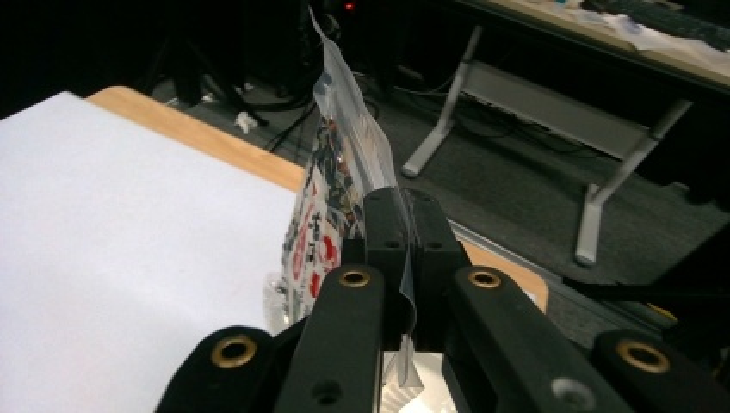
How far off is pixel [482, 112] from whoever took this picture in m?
1.93
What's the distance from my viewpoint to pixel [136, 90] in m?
1.43
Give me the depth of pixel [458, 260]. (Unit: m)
0.08
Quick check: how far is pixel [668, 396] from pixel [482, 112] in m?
2.03
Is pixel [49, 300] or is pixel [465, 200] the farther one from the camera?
pixel [465, 200]
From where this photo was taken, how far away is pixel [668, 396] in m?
0.05
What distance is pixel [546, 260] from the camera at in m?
1.35
